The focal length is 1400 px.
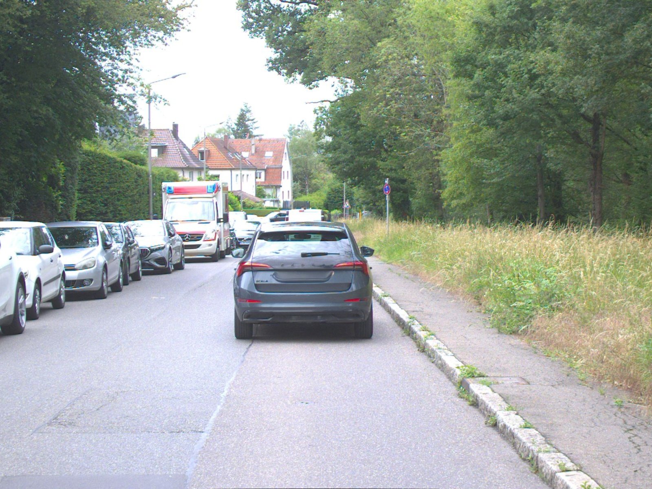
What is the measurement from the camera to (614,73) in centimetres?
2264

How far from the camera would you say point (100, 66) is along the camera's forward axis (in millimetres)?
32097

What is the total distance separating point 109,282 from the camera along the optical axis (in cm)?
2576

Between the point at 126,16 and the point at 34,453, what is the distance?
21.9m

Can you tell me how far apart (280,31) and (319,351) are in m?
62.5

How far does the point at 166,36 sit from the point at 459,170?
23616 millimetres

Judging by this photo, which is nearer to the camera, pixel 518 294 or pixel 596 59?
pixel 518 294

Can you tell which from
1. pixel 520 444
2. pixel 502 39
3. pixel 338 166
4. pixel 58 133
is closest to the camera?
pixel 520 444

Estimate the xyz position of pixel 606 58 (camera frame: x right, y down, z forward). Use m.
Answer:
(4.43, -2.91, 22.06)

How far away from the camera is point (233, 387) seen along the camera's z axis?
12.6 metres

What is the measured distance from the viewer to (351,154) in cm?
7627

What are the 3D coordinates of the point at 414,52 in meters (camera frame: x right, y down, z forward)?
(3.99, -8.61, 62.95)

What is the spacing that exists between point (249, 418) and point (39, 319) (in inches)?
436

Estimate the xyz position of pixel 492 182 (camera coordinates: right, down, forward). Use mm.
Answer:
(5793, -2138, 48462)

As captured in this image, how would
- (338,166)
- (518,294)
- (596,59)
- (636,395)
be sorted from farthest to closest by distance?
(338,166), (596,59), (518,294), (636,395)

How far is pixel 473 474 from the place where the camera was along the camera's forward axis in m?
8.39

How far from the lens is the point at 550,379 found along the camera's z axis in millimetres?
12164

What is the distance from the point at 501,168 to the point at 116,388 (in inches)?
1322

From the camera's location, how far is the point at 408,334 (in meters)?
18.3

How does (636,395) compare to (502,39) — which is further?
(502,39)

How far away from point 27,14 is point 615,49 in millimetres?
11006

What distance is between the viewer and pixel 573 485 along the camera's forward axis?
293 inches

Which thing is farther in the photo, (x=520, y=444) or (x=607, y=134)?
(x=607, y=134)
